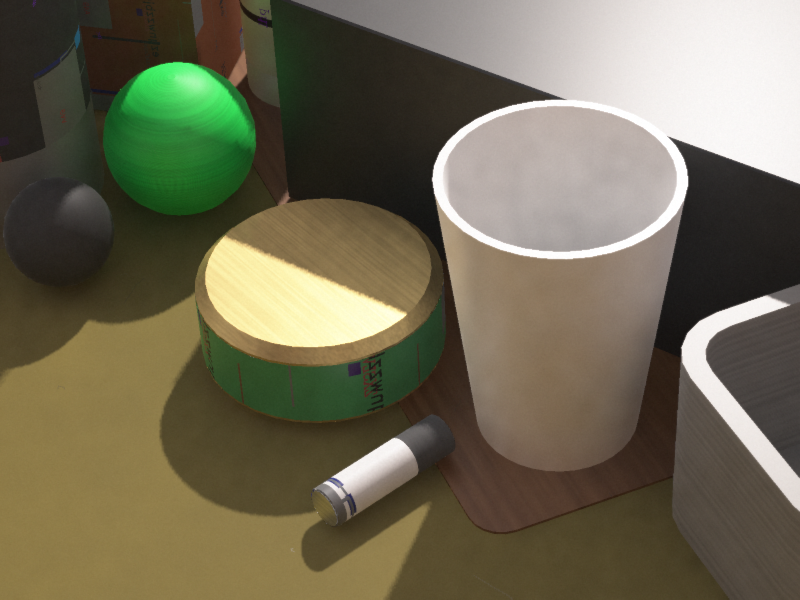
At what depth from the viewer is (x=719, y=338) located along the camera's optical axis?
2.160 ft

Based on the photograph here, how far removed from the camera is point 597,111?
68.6 centimetres

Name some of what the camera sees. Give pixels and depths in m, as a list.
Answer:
- can [321, 310]: 0.720 m
- cup [559, 309]: 0.649 m

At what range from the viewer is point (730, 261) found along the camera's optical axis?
705 millimetres

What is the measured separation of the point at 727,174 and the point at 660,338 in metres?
0.083

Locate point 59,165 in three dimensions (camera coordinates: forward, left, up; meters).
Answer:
(0.796, 0.125, 0.049)

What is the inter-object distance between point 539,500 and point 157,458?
0.422 ft

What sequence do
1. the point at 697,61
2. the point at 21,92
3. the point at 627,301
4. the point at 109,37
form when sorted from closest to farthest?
the point at 627,301
the point at 697,61
the point at 21,92
the point at 109,37

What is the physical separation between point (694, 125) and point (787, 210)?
1.65 inches

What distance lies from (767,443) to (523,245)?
13.0cm

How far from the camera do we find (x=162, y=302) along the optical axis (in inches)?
30.74

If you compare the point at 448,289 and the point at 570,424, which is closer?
the point at 570,424

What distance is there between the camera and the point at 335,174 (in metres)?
0.796

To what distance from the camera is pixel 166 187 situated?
78.6 cm

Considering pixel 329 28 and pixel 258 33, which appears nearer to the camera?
pixel 329 28

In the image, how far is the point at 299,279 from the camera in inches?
28.83

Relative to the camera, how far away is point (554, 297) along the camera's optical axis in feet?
2.117

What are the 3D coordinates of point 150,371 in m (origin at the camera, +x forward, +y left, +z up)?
(0.754, 0.087, -0.025)
